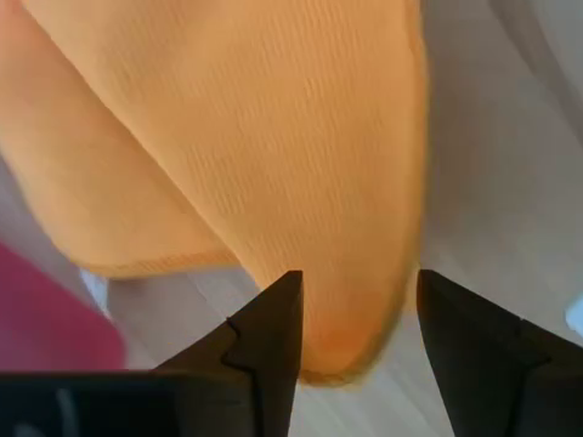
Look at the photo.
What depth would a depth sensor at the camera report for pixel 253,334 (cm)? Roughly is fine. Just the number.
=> 7
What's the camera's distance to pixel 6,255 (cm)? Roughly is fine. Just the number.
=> 19
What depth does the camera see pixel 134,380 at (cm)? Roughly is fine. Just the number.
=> 4
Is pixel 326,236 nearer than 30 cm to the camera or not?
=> yes
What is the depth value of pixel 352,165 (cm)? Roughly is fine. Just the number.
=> 12
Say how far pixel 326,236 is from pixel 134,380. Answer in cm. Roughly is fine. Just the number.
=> 9
